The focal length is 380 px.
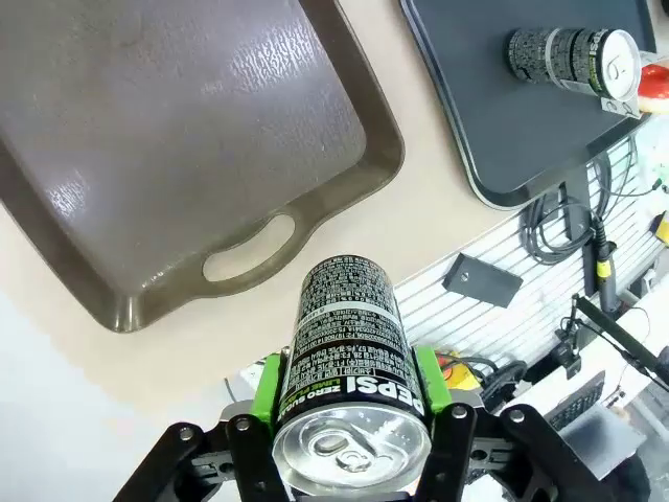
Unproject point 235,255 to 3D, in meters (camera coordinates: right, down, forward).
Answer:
(-0.087, -0.012, 0.300)

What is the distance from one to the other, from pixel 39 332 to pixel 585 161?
0.598m

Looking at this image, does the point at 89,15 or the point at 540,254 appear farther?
the point at 540,254

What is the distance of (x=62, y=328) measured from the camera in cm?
28.9

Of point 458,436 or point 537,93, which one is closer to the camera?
point 458,436

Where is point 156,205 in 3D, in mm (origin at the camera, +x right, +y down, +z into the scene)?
(-143, -50, 264)

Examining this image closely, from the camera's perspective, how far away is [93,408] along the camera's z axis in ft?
1.127

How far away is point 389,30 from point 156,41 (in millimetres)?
171

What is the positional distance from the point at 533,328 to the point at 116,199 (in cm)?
77.1

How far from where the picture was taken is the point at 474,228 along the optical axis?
1.173ft

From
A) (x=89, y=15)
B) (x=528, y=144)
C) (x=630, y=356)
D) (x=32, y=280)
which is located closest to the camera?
(x=89, y=15)

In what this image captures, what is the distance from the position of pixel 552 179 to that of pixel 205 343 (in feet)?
1.273

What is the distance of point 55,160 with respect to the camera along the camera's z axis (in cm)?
22.1

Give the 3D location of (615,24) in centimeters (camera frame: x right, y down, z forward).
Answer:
(30.9, -27.8, 27.7)

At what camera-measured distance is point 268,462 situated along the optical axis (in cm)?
8.9

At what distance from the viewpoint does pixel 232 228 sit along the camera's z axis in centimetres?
29.1

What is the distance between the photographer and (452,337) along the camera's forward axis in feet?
2.137

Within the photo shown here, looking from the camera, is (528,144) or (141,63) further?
(528,144)

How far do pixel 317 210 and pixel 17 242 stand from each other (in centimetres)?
26.6

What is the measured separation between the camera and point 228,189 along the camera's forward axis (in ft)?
0.901

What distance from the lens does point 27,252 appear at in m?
0.246

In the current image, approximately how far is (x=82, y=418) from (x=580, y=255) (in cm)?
88.6

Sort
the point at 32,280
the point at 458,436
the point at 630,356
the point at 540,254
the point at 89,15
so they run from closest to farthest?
the point at 458,436 → the point at 89,15 → the point at 32,280 → the point at 630,356 → the point at 540,254
